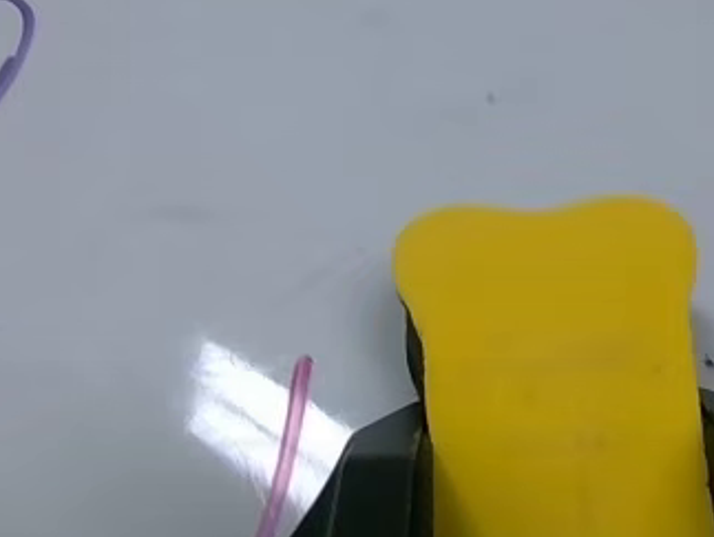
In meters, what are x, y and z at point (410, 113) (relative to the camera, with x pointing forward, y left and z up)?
(0.150, -0.009, 0.026)

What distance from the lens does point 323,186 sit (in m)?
0.145

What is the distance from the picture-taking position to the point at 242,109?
0.522 ft

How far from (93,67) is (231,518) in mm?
96

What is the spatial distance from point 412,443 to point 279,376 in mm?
43

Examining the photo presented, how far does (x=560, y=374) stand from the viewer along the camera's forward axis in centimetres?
9.2

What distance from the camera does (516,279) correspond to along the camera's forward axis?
3.93 inches

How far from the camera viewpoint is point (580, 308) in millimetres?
96

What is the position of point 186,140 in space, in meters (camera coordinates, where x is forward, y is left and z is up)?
(0.158, 0.029, 0.022)

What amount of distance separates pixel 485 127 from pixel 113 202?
2.49 inches

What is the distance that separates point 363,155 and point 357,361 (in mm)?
38

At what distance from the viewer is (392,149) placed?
0.481 ft

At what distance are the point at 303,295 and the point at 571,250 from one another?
47 mm

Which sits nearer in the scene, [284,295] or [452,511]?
[452,511]

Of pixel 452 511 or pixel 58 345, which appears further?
pixel 58 345

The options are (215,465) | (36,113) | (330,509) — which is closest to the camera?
(330,509)

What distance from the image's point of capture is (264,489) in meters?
0.120

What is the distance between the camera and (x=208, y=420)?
0.127m

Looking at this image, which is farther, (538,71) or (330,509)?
(538,71)

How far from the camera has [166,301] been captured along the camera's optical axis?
0.457 feet

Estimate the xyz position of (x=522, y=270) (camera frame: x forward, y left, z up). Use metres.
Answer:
(0.100, -0.019, 0.000)

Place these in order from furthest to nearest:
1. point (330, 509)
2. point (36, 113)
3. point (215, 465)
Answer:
point (36, 113)
point (215, 465)
point (330, 509)
